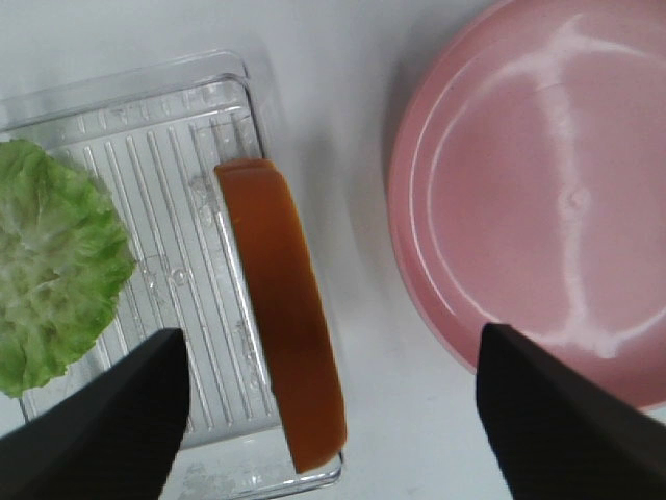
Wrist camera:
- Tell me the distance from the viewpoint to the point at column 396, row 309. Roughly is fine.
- 28 cm
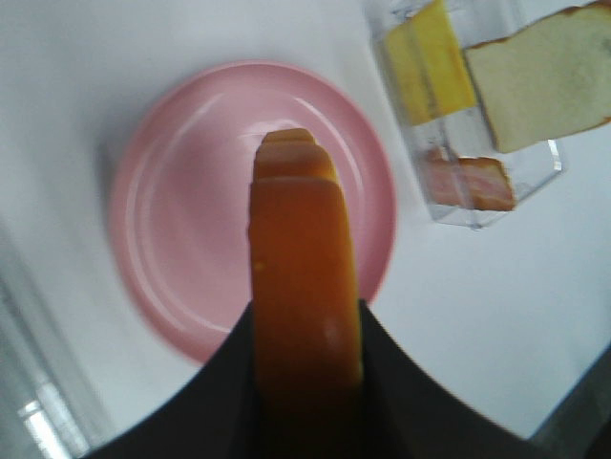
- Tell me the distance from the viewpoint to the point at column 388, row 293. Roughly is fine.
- 40 cm
